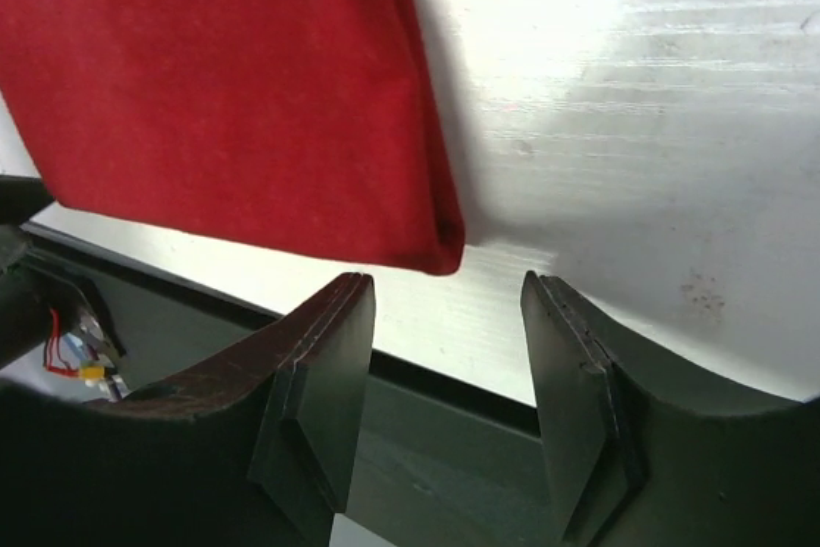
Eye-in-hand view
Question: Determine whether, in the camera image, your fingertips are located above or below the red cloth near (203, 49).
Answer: Below.

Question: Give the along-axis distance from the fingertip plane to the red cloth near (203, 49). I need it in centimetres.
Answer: 6

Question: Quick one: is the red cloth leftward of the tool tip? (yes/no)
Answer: Yes.

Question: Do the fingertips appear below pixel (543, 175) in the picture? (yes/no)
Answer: Yes.

